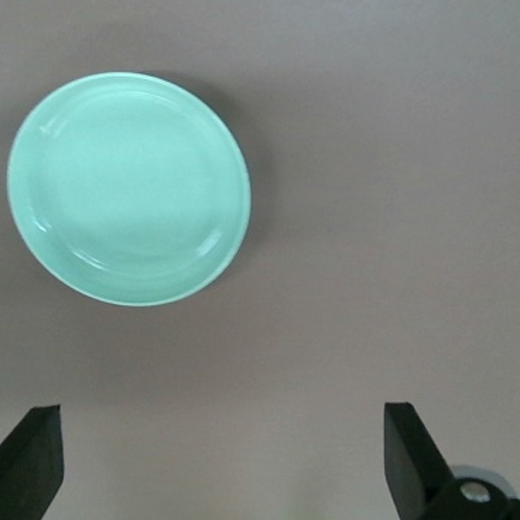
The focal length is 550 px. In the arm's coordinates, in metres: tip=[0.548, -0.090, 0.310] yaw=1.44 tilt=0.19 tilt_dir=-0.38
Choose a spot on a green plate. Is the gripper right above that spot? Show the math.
Green plate: at (129, 180)
Where the gripper would land: (260, 174)
Offset right in the picture: about -0.111 m
Offset up in the picture: about -0.004 m
Picture right, in the arm's axes = (cos(yaw), sin(yaw)) = (cos(1.44), sin(1.44)) = (0.130, 0.991)
Picture up, in the arm's axes = (-sin(yaw), cos(yaw)) = (-0.991, 0.130)
Move = offset right * picture right + offset up * picture up = -0.111 * (0.130, 0.991) + (-0.004) * (-0.991, 0.130) = (-0.010, -0.111) m
Goal = tip + move = (0.548, -0.090) + (-0.010, -0.111) = (0.538, -0.201) m
Distance to move = sqrt((-0.010)^2 + (-0.111)^2) = 0.111 m
Lined up (within 0.02 m)? 0.111 >= 0.02, so no
